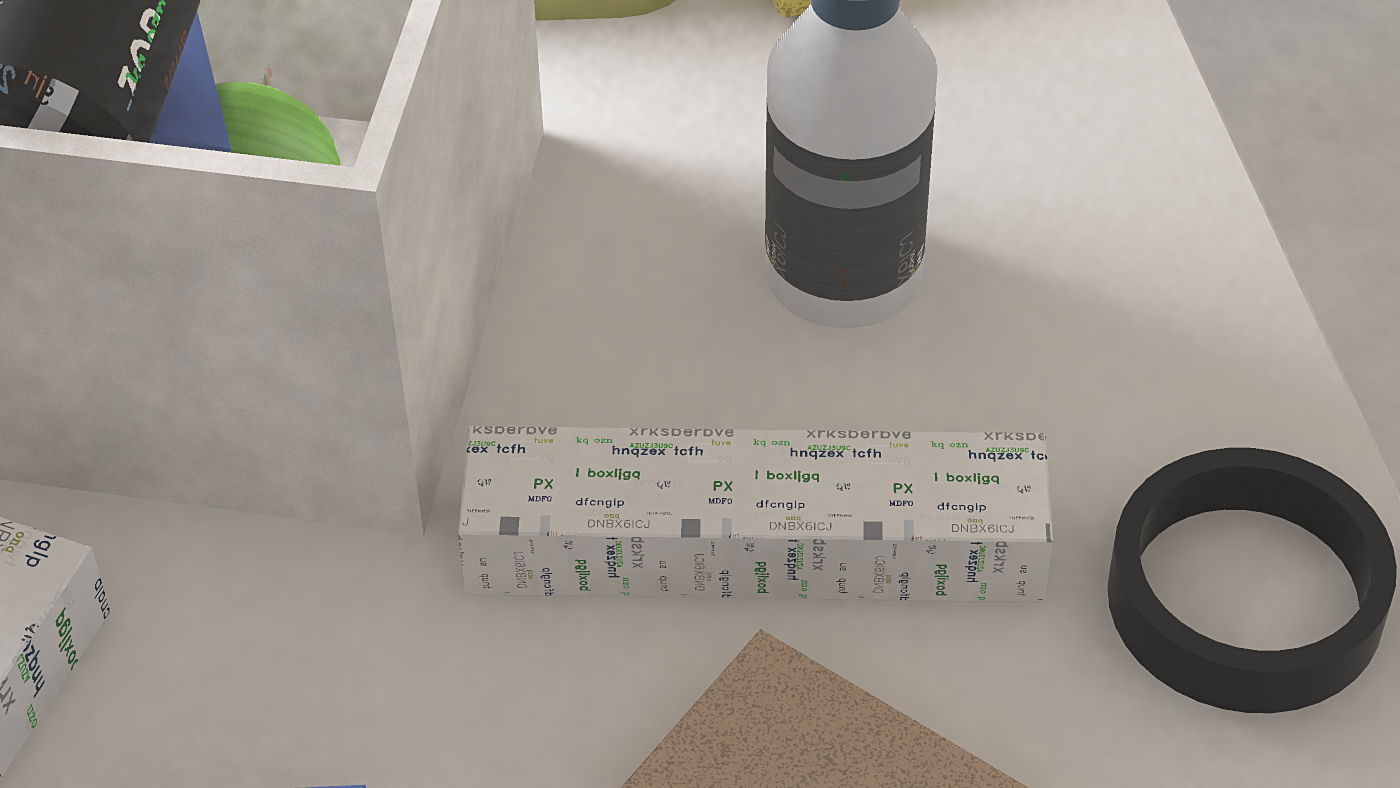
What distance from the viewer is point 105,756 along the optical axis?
0.92m

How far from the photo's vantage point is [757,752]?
0.89m

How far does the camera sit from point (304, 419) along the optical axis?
37.05 inches

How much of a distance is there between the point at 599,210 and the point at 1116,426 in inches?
8.45

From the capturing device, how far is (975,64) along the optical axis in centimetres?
112.8

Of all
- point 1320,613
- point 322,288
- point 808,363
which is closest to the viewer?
point 322,288

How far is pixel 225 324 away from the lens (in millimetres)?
910

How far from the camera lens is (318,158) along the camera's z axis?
0.98 meters

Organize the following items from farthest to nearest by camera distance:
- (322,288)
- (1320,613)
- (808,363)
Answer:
(808,363) > (1320,613) > (322,288)

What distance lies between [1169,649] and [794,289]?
0.662ft

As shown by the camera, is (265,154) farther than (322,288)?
Yes

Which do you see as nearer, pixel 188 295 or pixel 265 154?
pixel 188 295

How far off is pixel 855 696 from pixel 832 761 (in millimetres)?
26

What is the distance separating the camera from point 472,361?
1.02 meters

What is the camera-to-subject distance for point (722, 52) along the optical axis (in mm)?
1134

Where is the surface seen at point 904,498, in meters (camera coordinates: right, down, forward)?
(0.068, 0.035, 0.944)

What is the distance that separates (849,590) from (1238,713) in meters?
0.13

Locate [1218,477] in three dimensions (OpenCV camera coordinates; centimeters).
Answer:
(17.6, 2.8, 96.9)

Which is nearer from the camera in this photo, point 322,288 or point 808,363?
point 322,288

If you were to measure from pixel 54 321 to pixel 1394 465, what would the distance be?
1213 mm

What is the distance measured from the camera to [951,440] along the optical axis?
96.0 cm

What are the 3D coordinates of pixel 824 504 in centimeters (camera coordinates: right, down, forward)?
(4.1, 3.7, 94.3)

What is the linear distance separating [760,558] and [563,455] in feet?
0.25
